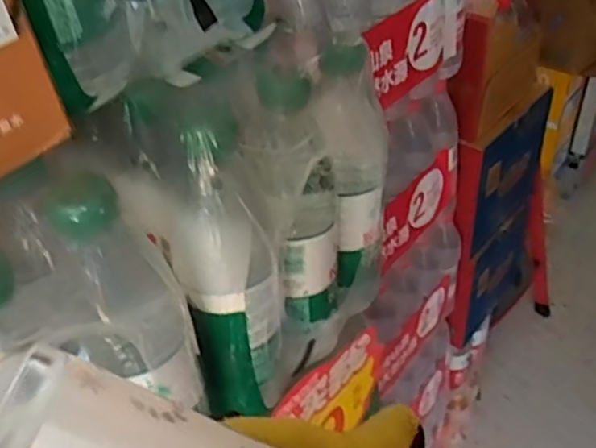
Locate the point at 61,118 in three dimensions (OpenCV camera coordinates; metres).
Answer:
(-0.117, -0.052, 0.304)

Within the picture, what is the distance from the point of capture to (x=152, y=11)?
33.9 cm

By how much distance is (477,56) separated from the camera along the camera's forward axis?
0.81 meters

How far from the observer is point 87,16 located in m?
0.32

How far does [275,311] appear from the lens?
39.5 cm

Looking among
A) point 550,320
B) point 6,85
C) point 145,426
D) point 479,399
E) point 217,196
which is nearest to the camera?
point 145,426

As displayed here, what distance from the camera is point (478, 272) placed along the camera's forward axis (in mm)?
1074

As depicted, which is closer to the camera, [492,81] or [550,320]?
[492,81]

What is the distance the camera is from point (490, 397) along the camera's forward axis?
1.70 metres

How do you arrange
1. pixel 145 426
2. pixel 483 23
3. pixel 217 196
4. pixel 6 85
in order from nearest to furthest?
pixel 145 426 < pixel 6 85 < pixel 217 196 < pixel 483 23

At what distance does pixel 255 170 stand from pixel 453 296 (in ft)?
2.46

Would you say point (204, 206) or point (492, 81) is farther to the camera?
point (492, 81)

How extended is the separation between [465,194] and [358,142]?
0.57 meters

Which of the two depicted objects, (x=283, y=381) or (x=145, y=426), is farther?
(x=283, y=381)

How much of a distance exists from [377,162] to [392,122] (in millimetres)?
328

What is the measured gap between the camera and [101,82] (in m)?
0.36

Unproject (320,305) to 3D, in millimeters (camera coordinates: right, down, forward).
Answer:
(16, 59, 444)

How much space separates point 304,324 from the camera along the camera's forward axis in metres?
0.44

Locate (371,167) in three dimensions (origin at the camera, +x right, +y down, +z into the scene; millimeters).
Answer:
(52, -40, 433)

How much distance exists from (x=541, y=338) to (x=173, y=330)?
1821 millimetres

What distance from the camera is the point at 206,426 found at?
174 mm

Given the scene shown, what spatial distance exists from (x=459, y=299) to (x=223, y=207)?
0.81m

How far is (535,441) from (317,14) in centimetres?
143.3
